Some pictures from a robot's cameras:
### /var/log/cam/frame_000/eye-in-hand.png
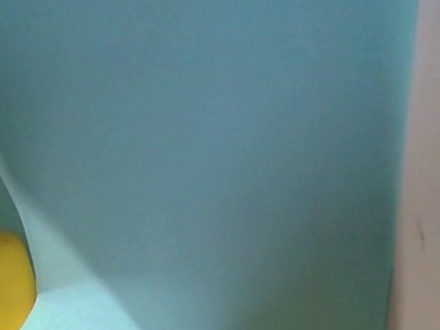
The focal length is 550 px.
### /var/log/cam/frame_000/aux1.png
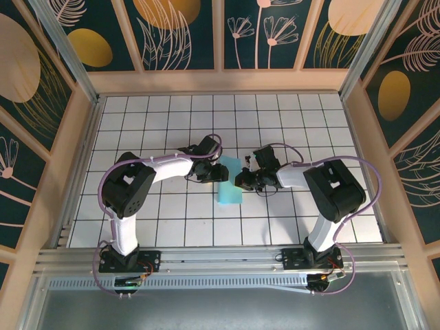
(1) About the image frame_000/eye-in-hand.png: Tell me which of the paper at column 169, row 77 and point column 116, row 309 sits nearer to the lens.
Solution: Pretty sure it's the paper at column 169, row 77.
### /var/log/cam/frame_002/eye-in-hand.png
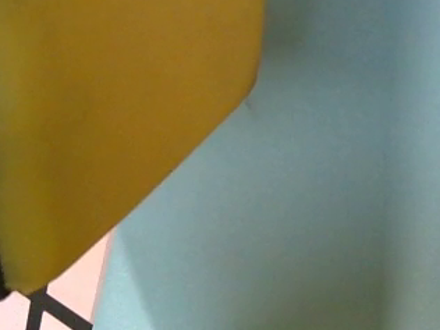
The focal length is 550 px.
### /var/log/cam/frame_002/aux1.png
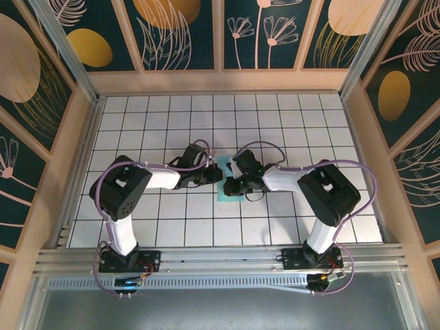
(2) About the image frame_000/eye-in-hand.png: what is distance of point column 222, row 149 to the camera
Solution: It's 0.078 m away.
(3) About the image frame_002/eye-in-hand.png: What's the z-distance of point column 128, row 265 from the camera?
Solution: That's 0.099 m.
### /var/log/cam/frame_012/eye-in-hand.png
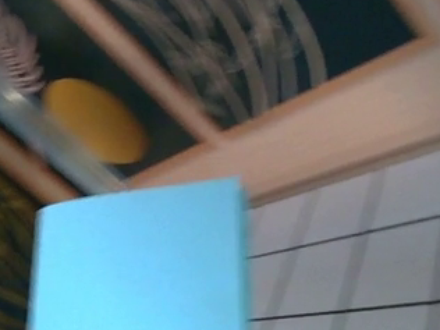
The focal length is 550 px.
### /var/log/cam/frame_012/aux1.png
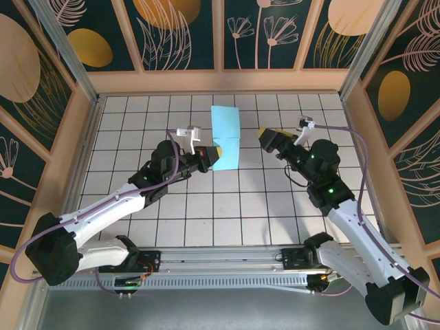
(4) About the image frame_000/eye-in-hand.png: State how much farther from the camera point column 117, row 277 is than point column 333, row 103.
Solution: Point column 117, row 277 is 0.032 m farther back.
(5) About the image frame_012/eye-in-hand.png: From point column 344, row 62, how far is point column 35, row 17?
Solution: Approximately 0.430 m.
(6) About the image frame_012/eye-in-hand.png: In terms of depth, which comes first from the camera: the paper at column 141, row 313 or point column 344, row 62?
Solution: The nearer one is the paper at column 141, row 313.
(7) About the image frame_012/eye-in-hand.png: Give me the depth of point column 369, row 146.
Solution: Roughly 0.699 m.
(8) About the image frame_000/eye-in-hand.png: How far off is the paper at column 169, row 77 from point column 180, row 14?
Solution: They're about 0.009 m apart.
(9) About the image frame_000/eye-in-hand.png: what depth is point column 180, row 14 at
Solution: Roughly 0.077 m from the viewpoint.
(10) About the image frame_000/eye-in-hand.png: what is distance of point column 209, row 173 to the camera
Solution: Looks like 0.080 m.
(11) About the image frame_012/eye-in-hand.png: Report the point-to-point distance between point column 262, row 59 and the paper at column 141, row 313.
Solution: Looks like 0.500 m.
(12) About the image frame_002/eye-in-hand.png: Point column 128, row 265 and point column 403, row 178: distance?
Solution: ~0.050 m
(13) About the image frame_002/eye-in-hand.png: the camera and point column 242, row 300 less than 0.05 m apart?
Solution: no
